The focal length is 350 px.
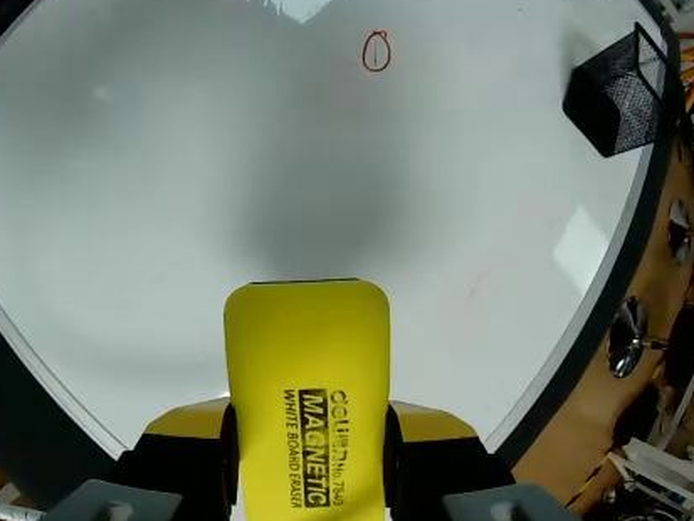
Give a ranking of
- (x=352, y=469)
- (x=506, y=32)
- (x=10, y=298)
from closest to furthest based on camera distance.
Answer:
(x=352, y=469) < (x=10, y=298) < (x=506, y=32)

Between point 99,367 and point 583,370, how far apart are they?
15.56 inches

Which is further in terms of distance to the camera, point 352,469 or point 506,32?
point 506,32

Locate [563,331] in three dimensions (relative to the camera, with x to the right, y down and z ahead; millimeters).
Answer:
(181, 59, 251)

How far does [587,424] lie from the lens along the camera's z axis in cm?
27.6

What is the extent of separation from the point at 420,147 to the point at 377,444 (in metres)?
0.192

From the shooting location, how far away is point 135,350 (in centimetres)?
19.4

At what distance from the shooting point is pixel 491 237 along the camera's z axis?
0.779ft

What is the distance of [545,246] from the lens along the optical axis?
24.7cm

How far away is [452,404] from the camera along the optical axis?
0.232 meters

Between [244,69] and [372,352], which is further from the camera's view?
[244,69]

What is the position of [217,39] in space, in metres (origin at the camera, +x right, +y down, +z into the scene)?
(-0.089, -0.158, 0.205)

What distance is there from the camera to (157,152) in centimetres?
19.8

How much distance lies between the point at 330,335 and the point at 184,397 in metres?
0.161

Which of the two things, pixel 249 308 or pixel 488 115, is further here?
pixel 488 115

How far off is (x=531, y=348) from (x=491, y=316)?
5.1 centimetres

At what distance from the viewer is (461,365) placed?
0.763 feet

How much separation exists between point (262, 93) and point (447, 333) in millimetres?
202

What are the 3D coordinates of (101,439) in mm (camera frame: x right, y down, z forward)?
(-173, 133, 186)

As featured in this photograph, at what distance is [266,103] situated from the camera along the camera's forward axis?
21.1cm

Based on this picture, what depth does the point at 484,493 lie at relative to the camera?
2.19 inches

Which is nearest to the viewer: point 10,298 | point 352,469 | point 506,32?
point 352,469

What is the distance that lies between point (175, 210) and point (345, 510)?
188 mm
